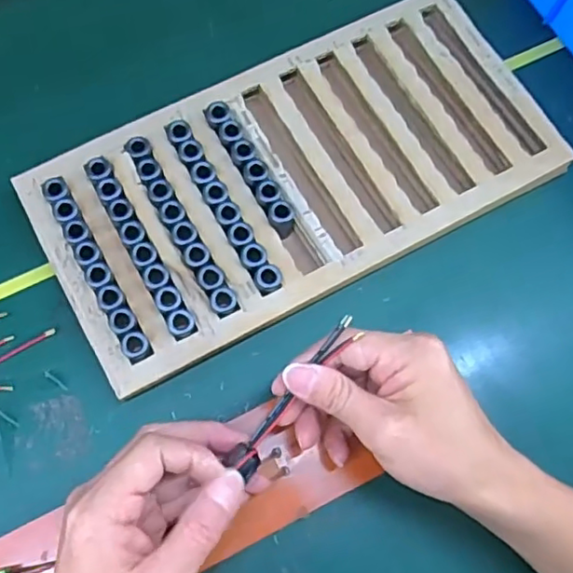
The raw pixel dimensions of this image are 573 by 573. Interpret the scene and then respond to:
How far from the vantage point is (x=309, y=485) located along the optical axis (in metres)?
0.383

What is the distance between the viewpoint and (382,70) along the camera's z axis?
467 mm

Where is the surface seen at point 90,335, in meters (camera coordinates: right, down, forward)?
(-0.127, 0.032, 0.390)

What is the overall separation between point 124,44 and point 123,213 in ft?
0.532

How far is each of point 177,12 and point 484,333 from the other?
343 mm

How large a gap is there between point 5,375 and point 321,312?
21.8 centimetres

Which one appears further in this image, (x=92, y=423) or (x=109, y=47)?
(x=109, y=47)

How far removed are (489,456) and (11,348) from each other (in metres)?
0.304

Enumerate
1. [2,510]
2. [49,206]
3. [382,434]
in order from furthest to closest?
[49,206], [2,510], [382,434]

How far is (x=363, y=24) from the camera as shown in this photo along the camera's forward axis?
18.68 inches

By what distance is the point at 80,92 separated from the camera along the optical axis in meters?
0.467

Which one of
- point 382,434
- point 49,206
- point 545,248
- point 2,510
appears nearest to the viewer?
point 382,434

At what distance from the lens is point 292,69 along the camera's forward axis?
45.6 centimetres

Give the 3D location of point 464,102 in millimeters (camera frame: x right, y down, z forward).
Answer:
(129, -134, 461)

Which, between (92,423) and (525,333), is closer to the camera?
(92,423)

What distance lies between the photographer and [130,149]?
1.382 ft

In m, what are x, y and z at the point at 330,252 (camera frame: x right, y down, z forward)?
(0.029, -0.023, 0.419)

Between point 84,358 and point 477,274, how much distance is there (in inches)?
10.80

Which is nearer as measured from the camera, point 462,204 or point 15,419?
point 15,419

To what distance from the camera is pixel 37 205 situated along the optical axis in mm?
411

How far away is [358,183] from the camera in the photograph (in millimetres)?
453

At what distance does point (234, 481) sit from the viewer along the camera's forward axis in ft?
1.032

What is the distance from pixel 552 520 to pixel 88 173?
1.151 ft
